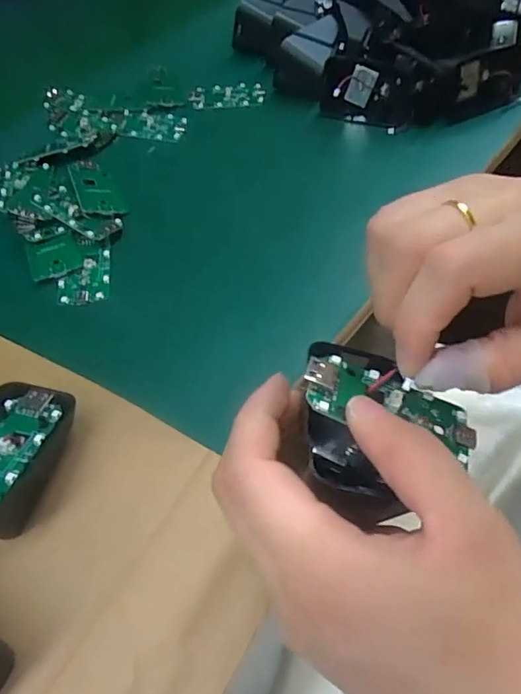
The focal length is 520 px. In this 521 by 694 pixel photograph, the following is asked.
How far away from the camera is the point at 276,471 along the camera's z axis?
0.149 meters

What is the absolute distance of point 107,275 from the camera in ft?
1.071

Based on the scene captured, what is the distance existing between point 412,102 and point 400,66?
28 mm

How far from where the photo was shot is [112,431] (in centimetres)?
26.2

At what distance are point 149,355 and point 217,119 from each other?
235 millimetres

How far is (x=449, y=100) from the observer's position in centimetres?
40.1

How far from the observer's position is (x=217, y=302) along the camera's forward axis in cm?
31.8

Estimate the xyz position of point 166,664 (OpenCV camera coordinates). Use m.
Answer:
(-0.037, 0.126, 0.204)

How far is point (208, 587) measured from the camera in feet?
0.711

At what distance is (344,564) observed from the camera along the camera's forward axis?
0.131 m

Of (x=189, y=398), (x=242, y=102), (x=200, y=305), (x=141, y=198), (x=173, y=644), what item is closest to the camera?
(x=173, y=644)

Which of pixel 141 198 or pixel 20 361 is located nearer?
pixel 20 361

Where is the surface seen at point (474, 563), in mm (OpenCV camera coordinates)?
(55, 56, 133)

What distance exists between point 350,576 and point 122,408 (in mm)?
172

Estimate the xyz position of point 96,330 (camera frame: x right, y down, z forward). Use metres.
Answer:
(-0.096, -0.010, 0.303)

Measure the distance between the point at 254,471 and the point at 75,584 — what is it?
0.125m

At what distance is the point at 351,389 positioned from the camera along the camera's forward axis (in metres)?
0.188

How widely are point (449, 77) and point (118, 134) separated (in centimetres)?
26.0

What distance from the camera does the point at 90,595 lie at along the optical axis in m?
0.218

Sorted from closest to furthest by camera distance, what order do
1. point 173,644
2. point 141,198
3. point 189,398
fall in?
point 173,644, point 189,398, point 141,198

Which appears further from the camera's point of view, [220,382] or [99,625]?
[220,382]

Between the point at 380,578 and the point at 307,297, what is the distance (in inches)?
7.88

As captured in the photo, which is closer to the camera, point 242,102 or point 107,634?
point 107,634
